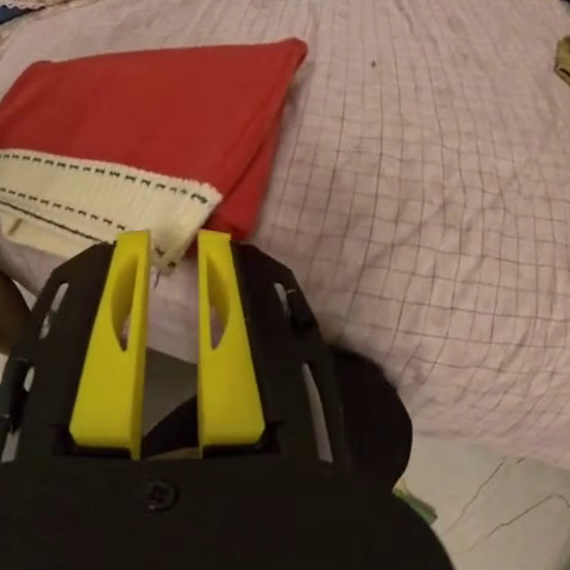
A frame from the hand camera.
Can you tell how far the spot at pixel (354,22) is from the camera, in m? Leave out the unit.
0.289

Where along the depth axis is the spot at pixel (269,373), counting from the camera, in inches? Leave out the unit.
3.0

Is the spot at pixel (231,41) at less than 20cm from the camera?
Nope

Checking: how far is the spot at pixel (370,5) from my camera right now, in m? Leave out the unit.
0.301

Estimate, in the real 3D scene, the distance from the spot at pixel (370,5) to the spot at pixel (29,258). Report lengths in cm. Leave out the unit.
45.6

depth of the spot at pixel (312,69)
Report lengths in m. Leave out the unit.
0.260

